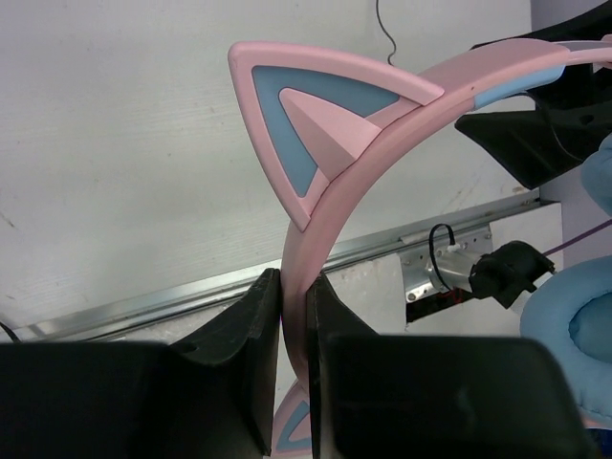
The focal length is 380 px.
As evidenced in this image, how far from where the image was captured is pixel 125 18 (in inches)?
16.41

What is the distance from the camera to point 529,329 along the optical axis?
0.589ft

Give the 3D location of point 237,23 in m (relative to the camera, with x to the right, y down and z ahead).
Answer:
(-0.089, -0.265, 0.465)

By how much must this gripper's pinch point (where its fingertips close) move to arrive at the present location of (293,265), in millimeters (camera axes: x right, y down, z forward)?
(1, -7, -32)

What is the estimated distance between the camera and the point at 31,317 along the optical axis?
0.416 m

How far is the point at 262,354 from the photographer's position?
9.1 centimetres

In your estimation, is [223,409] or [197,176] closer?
[223,409]

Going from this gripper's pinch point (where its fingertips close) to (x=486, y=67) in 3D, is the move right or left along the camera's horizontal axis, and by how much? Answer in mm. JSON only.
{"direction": "right", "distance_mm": 51}

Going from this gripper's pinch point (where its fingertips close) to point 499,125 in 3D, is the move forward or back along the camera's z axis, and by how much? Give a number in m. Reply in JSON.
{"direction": "forward", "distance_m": 0.122}

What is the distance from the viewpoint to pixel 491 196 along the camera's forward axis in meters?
0.677

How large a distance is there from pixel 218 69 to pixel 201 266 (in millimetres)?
249

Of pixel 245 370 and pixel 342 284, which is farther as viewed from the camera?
pixel 342 284

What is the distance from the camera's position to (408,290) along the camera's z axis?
2.012 feet

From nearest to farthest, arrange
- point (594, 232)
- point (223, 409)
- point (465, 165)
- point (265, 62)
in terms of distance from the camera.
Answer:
point (223, 409) → point (265, 62) → point (465, 165) → point (594, 232)

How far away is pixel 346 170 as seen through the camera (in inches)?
4.01

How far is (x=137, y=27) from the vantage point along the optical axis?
16.64 inches

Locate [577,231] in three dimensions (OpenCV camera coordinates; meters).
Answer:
(0.531, -0.005, 0.730)

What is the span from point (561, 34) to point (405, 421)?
14.04 inches

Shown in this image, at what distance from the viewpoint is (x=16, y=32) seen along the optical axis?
0.381 meters

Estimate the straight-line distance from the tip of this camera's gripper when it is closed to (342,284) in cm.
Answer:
42.4

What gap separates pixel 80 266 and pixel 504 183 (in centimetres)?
69.0

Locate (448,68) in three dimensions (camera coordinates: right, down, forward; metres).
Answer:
(0.038, -0.045, 0.101)

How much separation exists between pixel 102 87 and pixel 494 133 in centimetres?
40.7

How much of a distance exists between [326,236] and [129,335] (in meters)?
0.430

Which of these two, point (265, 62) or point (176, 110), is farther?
point (176, 110)

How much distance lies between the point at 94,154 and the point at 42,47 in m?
0.117

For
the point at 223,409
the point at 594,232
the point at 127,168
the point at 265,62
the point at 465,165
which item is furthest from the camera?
the point at 594,232
